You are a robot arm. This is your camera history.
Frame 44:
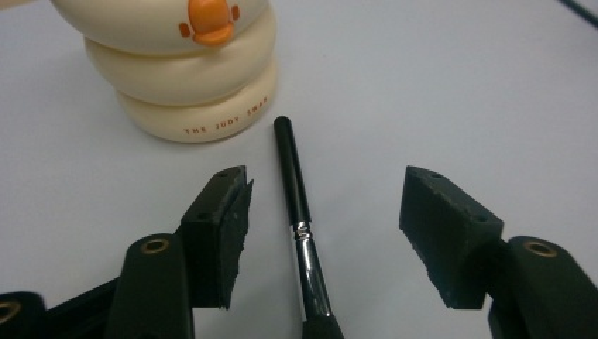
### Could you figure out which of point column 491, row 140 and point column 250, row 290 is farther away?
point column 491, row 140

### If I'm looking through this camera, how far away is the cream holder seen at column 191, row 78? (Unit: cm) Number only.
14.7

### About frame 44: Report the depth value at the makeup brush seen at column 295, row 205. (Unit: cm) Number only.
16.6

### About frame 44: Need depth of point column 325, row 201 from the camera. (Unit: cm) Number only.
17.7

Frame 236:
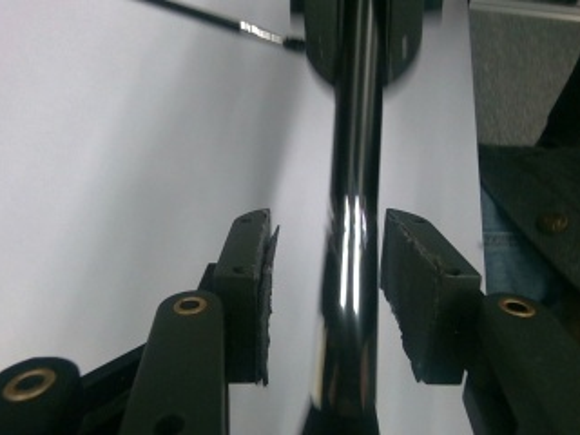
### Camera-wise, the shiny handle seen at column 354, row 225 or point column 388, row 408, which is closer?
shiny handle seen at column 354, row 225

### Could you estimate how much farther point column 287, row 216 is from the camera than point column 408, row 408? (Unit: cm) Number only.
3.7

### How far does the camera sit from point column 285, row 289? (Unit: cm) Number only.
18.6

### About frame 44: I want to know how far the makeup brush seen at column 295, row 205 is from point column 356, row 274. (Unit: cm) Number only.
4.7

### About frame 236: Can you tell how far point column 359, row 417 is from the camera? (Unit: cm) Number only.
7.7

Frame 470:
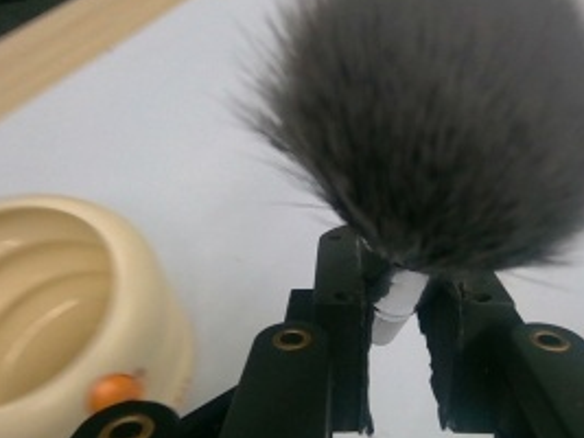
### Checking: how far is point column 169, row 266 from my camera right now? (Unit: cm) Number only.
29.5

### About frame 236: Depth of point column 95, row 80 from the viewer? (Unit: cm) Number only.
24.0

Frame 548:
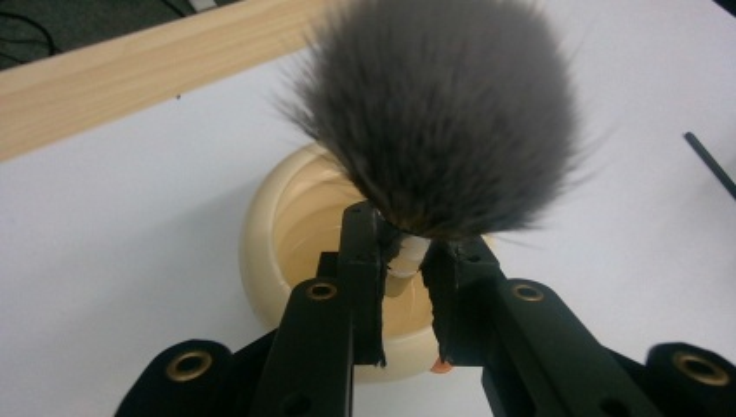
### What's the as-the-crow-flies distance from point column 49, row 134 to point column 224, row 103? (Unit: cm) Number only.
12.3

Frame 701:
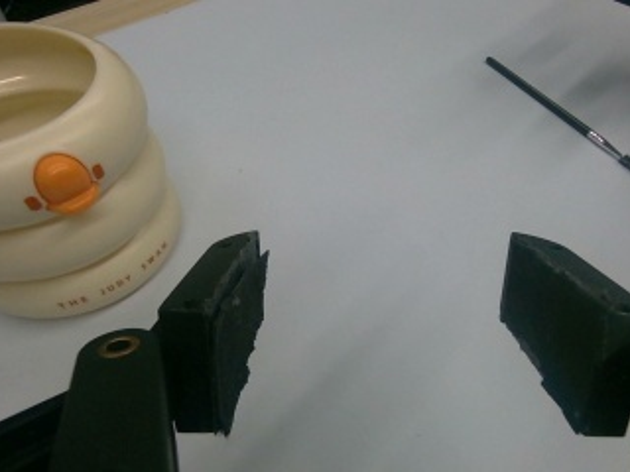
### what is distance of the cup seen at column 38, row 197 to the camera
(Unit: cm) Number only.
14.9

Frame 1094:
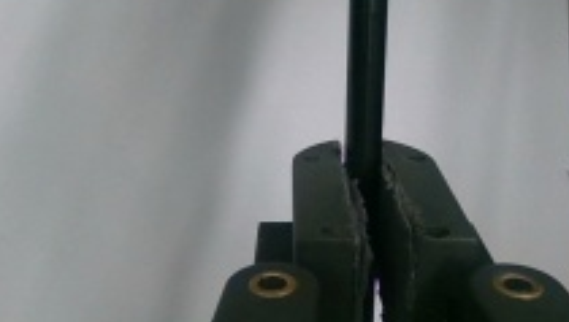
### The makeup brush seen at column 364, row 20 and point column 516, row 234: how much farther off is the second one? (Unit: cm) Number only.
9.5

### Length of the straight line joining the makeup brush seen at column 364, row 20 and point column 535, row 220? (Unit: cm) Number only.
12.6

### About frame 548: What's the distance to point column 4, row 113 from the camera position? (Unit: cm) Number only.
26.4

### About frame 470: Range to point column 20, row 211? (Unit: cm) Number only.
20.4

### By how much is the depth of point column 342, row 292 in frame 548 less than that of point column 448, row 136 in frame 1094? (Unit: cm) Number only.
13.0

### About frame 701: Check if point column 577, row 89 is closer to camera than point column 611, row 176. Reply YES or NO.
NO

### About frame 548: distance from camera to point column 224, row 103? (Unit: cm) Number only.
27.3

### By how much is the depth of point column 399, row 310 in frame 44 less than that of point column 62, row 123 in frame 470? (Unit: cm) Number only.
20.7

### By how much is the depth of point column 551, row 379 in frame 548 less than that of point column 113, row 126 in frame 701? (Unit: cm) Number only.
11.2

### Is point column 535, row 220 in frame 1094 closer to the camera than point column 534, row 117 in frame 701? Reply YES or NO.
YES

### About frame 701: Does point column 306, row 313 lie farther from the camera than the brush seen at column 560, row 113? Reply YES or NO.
NO

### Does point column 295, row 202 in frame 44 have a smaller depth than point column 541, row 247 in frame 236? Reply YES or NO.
YES

